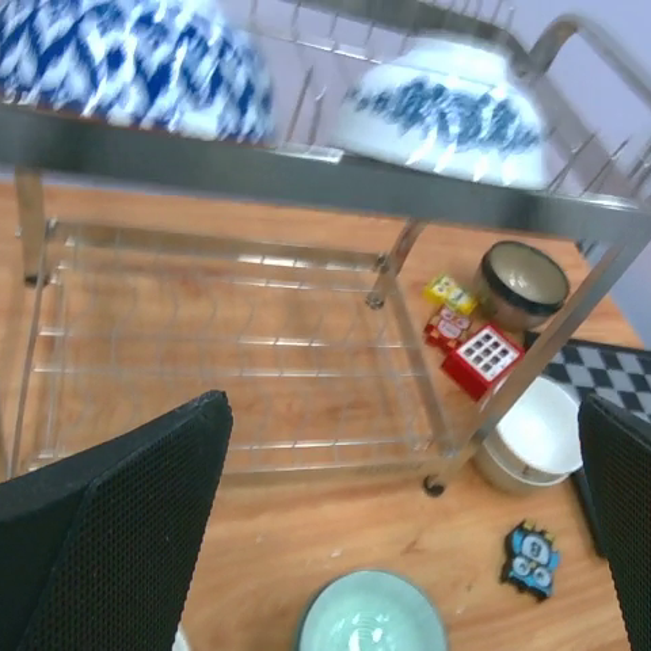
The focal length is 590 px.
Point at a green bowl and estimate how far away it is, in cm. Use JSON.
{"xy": [372, 613], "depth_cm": 45.2}
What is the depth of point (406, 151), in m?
0.258
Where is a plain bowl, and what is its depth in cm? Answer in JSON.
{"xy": [520, 290], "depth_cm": 77.2}
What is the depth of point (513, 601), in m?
0.561
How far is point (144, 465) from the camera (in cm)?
10.1
